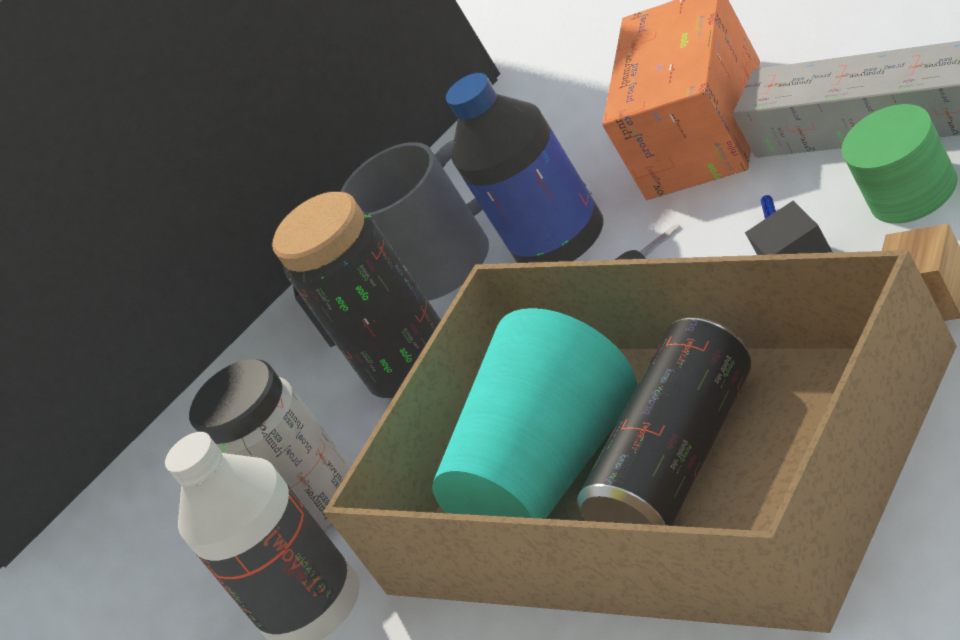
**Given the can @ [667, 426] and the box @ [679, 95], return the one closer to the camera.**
The can

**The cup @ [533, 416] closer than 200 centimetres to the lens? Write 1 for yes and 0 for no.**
1

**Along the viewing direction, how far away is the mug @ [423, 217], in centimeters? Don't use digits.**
One hundred fifty-two centimetres

